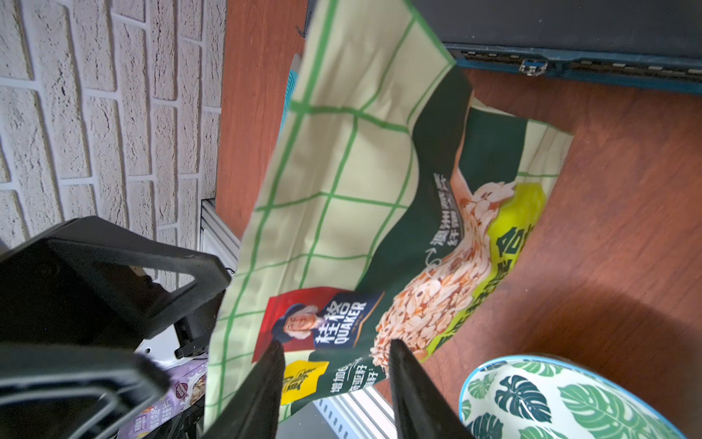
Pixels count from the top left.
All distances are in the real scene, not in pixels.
line length pixel (525, 250) to pixel (501, 30) - 0.15m
closer: pixel (421, 400) or pixel (340, 290) - pixel (421, 400)
pixel (525, 250) camera distance - 0.20m
depth offset pixel (200, 212) relative to pixel (501, 30) - 0.48m
est. distance pixel (421, 400) to pixel (200, 212) - 0.69m
